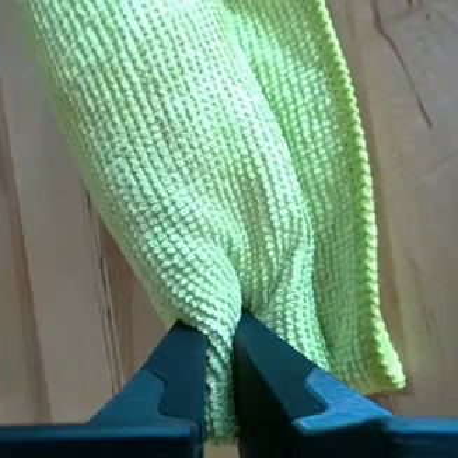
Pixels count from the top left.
L/R offset to the green towel at (203, 93) from the tips in cm?
Roughly 0.4 centimeters to the left.
In the wrist cam view, is the green towel at (203, 93) up or down from where the gripper points, and by how much in cm?
You need 5.4 centimeters up.
